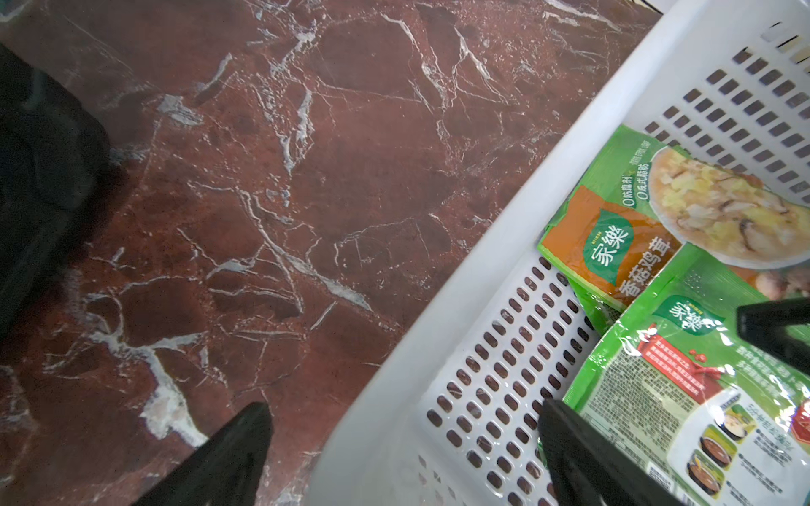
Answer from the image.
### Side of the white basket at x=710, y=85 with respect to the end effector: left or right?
Right

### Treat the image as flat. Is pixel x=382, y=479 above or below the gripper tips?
Below

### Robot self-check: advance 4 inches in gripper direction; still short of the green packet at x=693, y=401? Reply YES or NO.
NO

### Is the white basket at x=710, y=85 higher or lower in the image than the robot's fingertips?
Higher

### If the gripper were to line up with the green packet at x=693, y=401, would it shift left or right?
Right

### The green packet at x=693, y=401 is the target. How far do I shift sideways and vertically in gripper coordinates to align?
6.7 inches to the right, then 2.4 inches down

